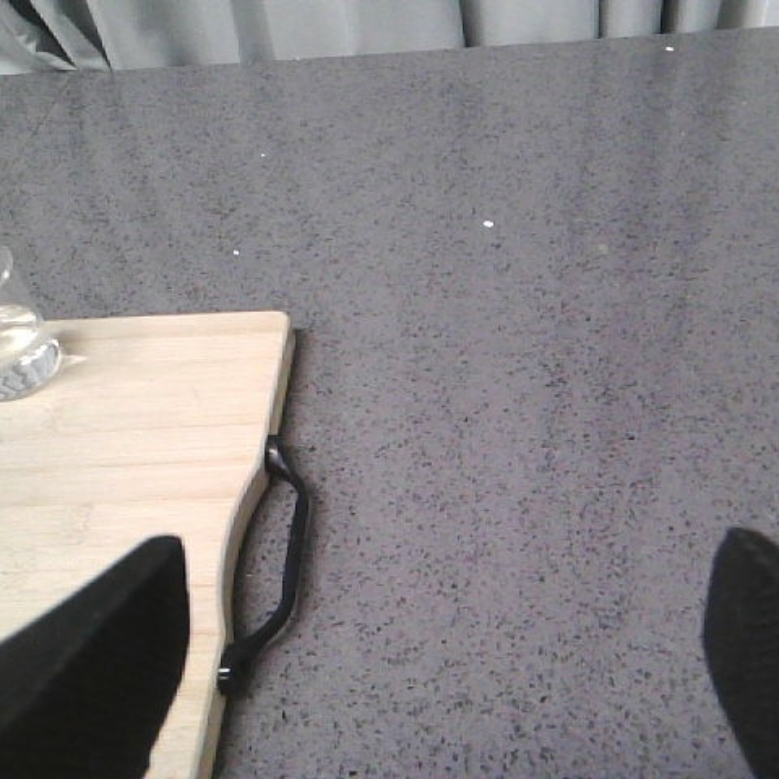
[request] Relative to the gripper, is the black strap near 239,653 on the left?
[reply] Yes
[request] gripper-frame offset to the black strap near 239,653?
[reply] 7.9 centimetres to the left / 12.6 centimetres down / 13.8 centimetres forward
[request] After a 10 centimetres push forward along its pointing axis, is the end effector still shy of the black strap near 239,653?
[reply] Yes
